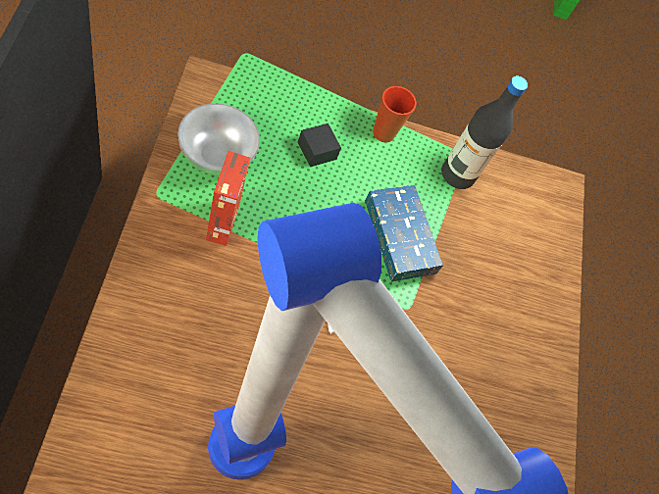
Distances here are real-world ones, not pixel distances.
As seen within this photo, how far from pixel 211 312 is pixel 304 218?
72.5 centimetres

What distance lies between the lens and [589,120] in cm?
258.4

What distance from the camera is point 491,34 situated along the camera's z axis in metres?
2.664

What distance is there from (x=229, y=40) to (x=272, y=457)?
1535 millimetres

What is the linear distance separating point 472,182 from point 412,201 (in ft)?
0.513

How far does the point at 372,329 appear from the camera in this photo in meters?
0.671

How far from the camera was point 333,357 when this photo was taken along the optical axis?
1361mm

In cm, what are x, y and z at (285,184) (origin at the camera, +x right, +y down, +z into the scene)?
(-8.4, -12.0, 149.9)

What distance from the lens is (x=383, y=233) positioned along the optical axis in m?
1.450

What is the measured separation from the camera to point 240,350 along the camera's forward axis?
133.1cm

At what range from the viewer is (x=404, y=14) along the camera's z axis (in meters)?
2.617

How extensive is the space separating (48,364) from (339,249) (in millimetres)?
1401

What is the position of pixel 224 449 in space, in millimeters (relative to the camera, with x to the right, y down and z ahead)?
(-154, 296, 1141)

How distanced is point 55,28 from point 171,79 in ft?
3.000

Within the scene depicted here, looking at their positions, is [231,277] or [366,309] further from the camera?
[231,277]

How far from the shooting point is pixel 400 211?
4.854 ft

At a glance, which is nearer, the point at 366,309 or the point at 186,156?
the point at 366,309

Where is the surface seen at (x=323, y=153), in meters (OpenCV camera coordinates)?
(-0.012, -0.181, 1.500)

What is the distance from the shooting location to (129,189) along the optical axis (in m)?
2.101

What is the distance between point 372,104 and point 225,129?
987 millimetres
